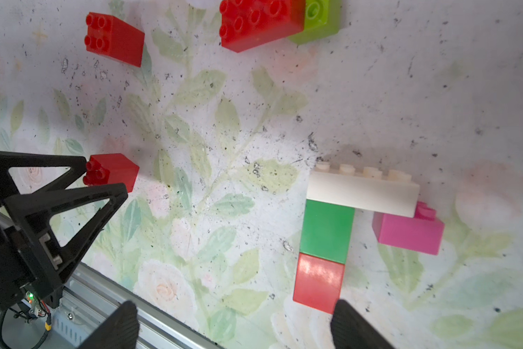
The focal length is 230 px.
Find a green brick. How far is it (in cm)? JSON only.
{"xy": [327, 219], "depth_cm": 16.2}
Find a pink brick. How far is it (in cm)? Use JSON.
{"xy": [415, 233], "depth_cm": 14.2}
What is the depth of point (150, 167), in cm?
26.1
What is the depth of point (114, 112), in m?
0.27
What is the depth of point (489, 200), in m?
0.15
